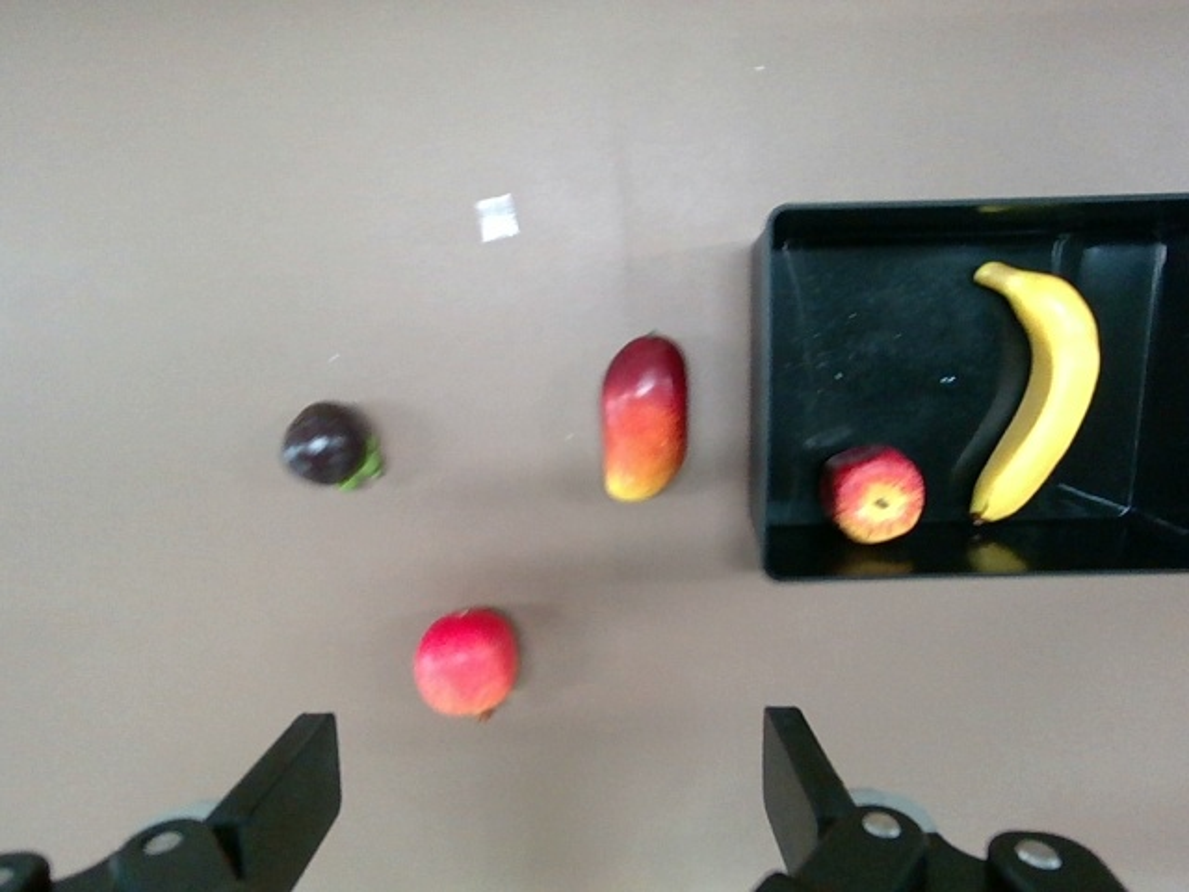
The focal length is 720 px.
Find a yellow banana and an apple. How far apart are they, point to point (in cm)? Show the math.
Yellow banana: pixel (1054, 316), depth ~ 49.3 cm
Apple: pixel (874, 487), depth ~ 50.3 cm
Offset across the image ~ 17.0 cm
Depth offset = 50.3 - 49.3 = 1.0 cm
Total distance = sqrt(offset across the image**2 + depth offset**2) = sqrt(17.0**2 + 1.0**2) = 17.0 cm
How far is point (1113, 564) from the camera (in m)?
0.471
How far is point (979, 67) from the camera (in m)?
0.504
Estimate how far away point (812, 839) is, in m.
0.115
